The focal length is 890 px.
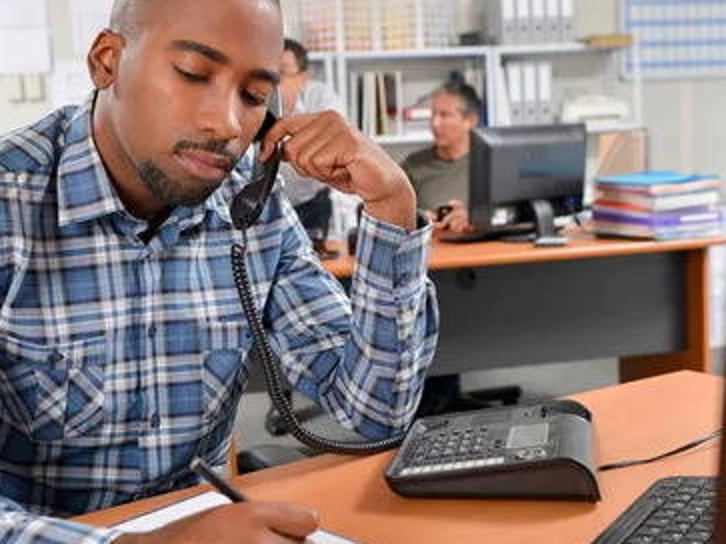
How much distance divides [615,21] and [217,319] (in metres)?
4.47

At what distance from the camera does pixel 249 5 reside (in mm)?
1045

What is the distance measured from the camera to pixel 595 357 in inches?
110

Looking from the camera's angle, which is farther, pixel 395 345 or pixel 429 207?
pixel 429 207

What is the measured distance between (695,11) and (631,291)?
3.01m

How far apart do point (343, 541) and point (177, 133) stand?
1.69ft

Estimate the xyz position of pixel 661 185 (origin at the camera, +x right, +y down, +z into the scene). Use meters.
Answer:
(0.91, -0.27, 2.73)

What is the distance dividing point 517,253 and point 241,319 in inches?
61.9

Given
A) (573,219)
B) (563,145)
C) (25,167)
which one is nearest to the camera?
(25,167)

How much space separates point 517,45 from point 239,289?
3811 mm

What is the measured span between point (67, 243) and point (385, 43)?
3.72m

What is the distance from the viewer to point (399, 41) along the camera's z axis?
458cm

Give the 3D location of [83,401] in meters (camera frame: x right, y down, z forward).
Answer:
(-0.34, 0.16, 1.06)

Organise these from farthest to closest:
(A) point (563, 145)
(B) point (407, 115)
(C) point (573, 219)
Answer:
(B) point (407, 115) → (C) point (573, 219) → (A) point (563, 145)

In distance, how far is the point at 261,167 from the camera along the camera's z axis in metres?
1.22

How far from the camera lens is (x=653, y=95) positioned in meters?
5.14

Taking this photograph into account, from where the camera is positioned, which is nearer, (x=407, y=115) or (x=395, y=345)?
(x=395, y=345)

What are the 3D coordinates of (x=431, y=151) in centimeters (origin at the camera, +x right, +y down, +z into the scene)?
(30, -54, 399)

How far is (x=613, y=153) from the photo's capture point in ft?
14.7

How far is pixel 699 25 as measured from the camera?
5.16 meters

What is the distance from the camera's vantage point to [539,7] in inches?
183

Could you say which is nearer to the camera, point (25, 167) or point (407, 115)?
point (25, 167)

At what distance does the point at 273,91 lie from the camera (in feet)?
3.68
